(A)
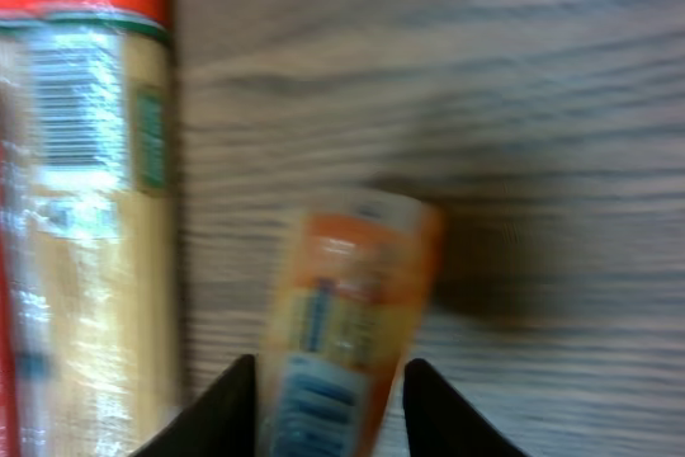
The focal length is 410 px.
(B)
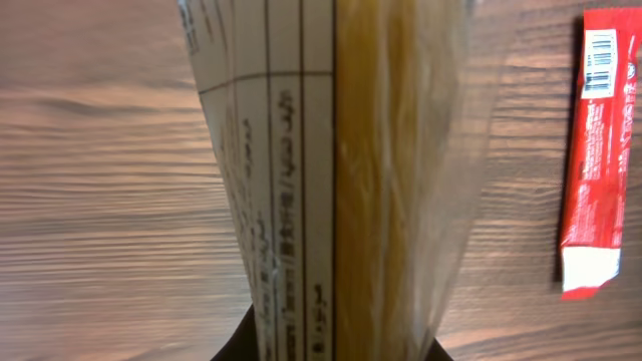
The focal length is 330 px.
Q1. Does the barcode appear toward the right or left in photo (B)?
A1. right

